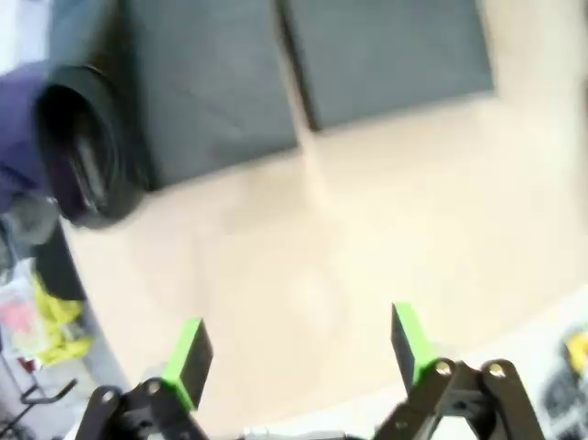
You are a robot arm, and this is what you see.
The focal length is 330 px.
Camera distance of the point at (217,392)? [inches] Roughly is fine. Approximately 15in.
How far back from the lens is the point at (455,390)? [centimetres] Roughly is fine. Somewhere near 8cm.
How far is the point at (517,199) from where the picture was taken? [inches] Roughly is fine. 15in.
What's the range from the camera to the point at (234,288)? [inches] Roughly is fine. Close to 15in.
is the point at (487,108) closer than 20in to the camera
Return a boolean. true
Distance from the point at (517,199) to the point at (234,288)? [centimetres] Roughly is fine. Roughly 39cm.
